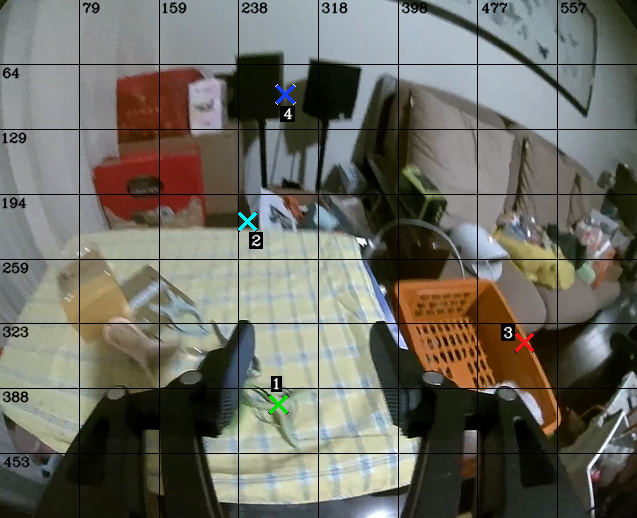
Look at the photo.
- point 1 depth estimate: 0.238 m.
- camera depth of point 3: 0.349 m.
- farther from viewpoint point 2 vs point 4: Point 4.
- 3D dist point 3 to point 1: 0.421 m.
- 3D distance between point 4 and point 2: 0.573 m.
